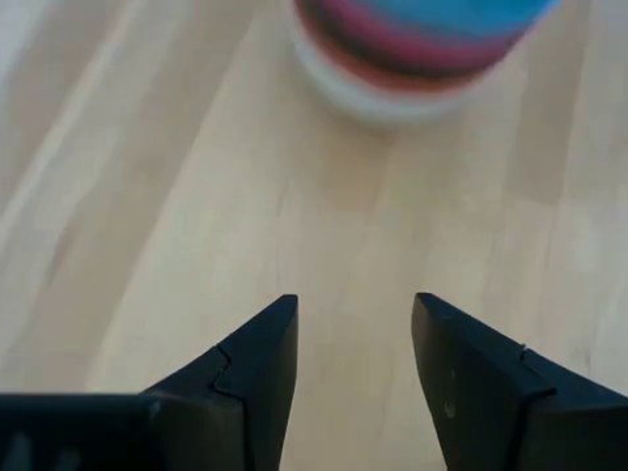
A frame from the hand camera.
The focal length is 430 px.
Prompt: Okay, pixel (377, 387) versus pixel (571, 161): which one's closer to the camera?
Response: pixel (377, 387)

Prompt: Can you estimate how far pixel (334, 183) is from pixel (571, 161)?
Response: 202 mm

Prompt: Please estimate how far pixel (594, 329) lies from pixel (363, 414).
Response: 189 mm

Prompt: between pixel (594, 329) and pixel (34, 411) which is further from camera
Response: pixel (594, 329)

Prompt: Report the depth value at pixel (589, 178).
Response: 345 mm

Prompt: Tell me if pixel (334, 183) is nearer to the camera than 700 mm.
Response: yes

